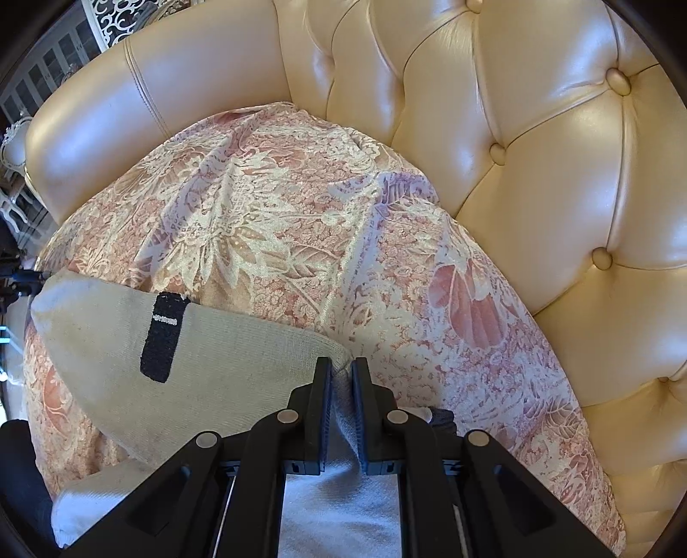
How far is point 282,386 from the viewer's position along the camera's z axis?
0.438 feet

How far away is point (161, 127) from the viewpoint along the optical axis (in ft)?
0.91

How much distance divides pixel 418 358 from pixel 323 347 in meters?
0.07

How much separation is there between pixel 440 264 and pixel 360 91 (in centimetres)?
20.6

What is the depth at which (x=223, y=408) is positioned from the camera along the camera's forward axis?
130mm

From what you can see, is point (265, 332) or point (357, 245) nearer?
point (265, 332)

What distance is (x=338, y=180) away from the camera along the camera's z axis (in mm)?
225

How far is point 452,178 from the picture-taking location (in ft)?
0.64

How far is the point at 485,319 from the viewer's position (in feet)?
0.60

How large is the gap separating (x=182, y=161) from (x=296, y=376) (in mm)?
283

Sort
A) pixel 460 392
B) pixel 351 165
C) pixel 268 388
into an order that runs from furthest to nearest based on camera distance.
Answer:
pixel 351 165 → pixel 460 392 → pixel 268 388

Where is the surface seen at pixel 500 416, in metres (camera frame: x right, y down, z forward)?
(0.119, 0.090, 0.155)

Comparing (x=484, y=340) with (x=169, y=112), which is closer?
(x=484, y=340)

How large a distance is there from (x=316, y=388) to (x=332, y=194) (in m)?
0.17

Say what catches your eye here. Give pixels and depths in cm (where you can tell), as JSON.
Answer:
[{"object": "garment", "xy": [241, 352], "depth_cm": 14.8}, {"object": "cushion", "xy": [301, 223], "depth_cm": 20.1}, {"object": "backrest", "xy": [558, 172]}]

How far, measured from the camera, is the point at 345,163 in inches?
9.33

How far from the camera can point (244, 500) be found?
0.05m

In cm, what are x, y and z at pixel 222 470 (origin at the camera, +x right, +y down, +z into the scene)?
(-3.6, 5.3, 6.1)
